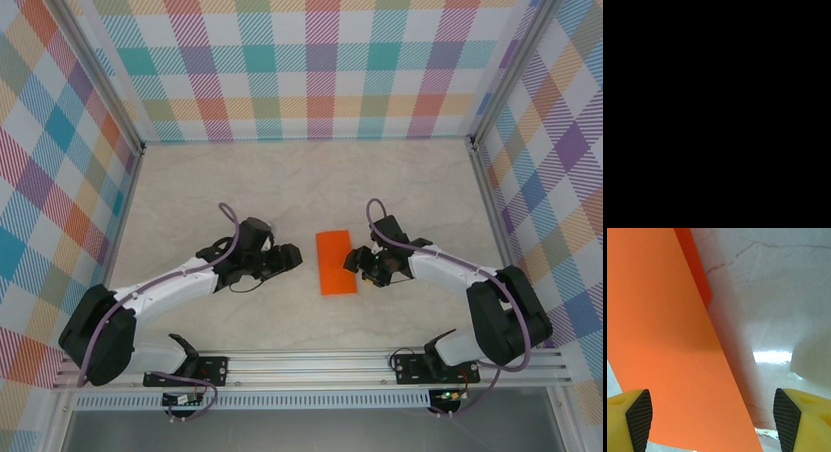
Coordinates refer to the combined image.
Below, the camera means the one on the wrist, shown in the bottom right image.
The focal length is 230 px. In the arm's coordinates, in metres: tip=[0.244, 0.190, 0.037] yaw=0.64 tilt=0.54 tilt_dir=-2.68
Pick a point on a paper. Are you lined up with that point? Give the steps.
Paper: at (642, 302)
Spot straight below the gripper: (739, 366)
Gap right in the image ≈ -0.056 m
Gap up in the image ≈ 0.028 m
Image right, in the arm's axes = (cos(yaw), sin(yaw)) = (cos(0.64), sin(0.64)) = (0.802, 0.597)
Image up, in the arm's axes = (-sin(yaw), cos(yaw)) = (-0.597, 0.802)
Move = gap right * image right + gap up * image up = -0.056 * (0.802, 0.597) + 0.028 * (-0.597, 0.802) = (-0.062, -0.011) m
New position = tip + move = (0.244, 0.190) + (-0.062, -0.011) = (0.182, 0.179) m
Distance to move = sqrt((-0.062)^2 + (-0.011)^2) = 0.063 m
Lined up (within 0.02 m)? 0.063 >= 0.02, so no
